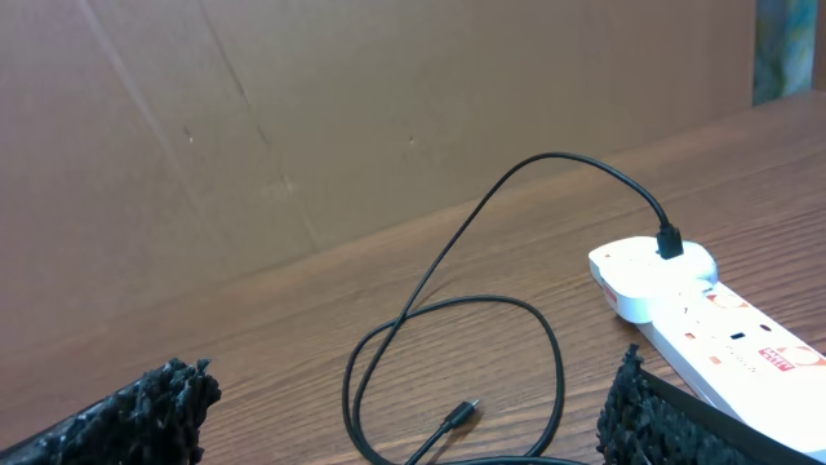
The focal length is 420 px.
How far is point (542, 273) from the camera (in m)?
0.419
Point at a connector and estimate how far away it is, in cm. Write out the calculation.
Pixel: (669, 239)
Edges: (667, 227), (672, 257)
Size in the image = sqrt((672 - 667)^2 + (257 - 227)^2) = 30 px
Real size: about 2.1 cm
Depth = focal length * real size / size in the image = 420 * 2.1 / 30 = 29.4 cm
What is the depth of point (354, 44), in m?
0.543
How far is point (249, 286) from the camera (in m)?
0.630
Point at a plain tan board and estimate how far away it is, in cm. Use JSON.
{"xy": [411, 92], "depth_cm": 56.9}
